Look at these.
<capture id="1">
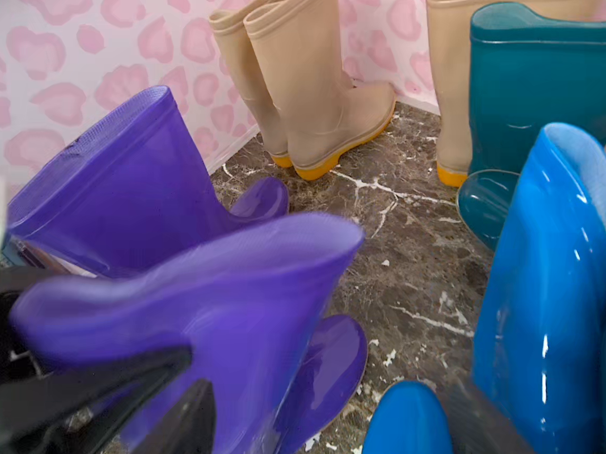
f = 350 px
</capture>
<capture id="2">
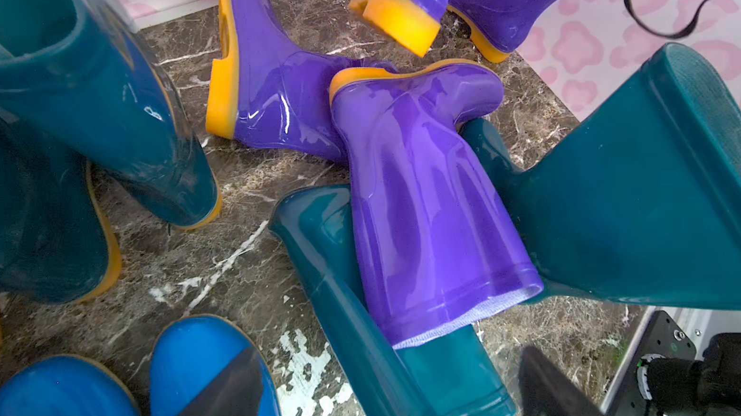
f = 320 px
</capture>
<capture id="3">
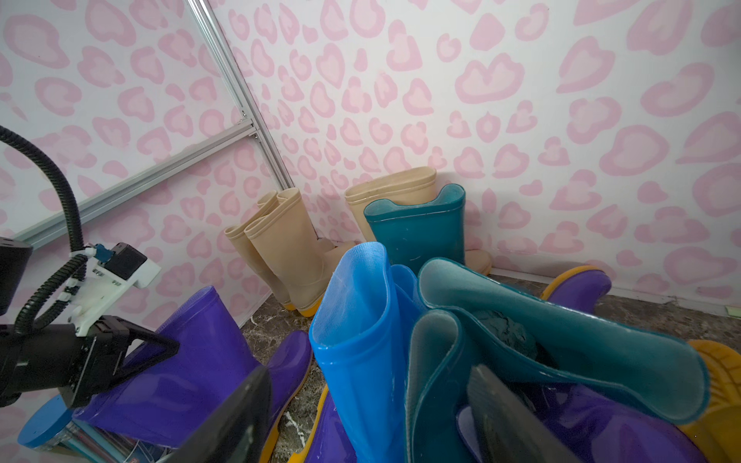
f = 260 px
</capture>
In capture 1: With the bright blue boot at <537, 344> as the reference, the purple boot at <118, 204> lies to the left in the picture.
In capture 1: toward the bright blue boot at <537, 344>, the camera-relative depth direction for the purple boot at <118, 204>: closer
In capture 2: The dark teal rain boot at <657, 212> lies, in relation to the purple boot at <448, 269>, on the right side of it in the image.
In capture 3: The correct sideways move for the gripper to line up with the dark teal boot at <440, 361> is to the right.
